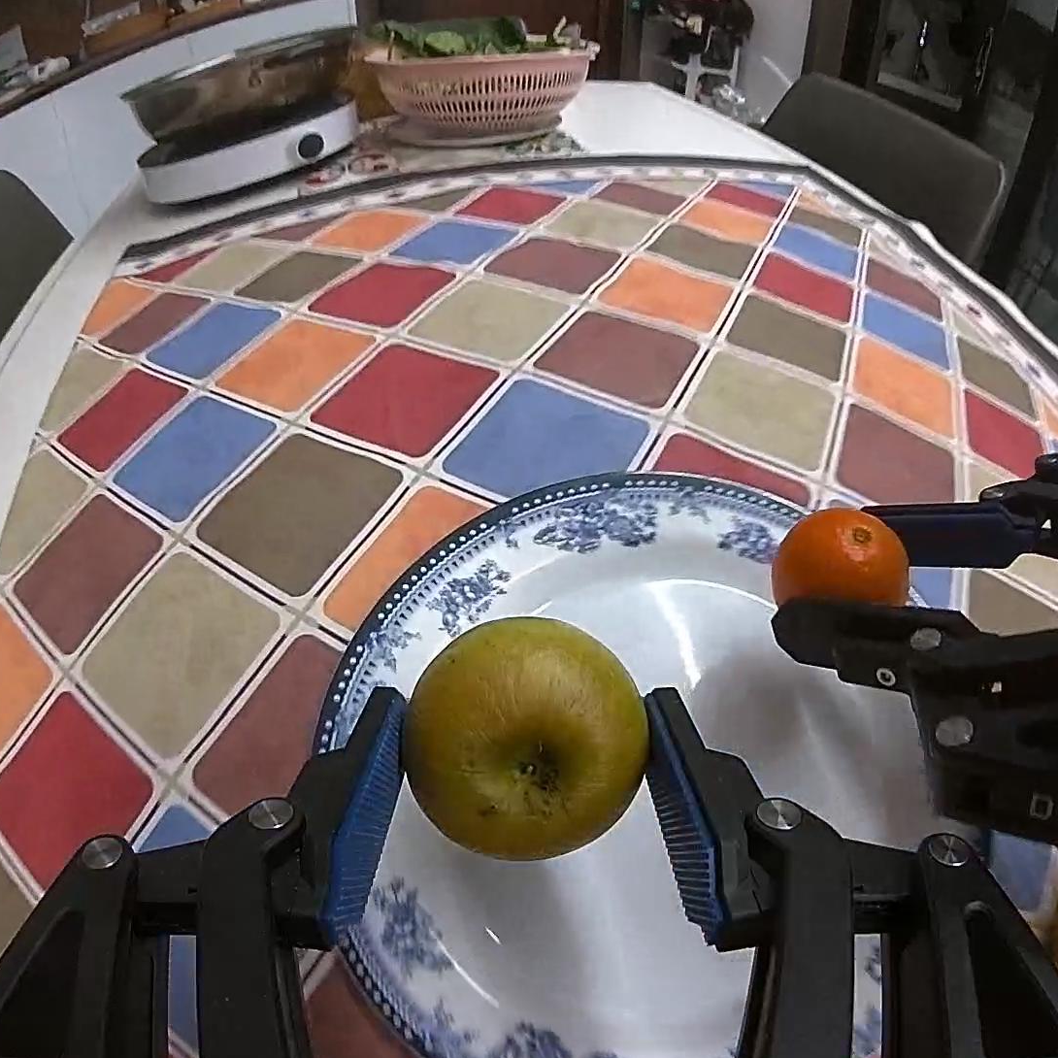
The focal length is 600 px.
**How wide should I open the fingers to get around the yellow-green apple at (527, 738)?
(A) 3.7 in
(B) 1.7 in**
(B) 1.7 in

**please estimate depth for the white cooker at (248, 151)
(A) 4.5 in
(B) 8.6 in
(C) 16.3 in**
(C) 16.3 in

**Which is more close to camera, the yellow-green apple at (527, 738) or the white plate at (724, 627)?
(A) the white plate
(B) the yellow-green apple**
(B) the yellow-green apple

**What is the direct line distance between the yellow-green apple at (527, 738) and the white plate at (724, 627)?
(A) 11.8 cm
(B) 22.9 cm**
(A) 11.8 cm

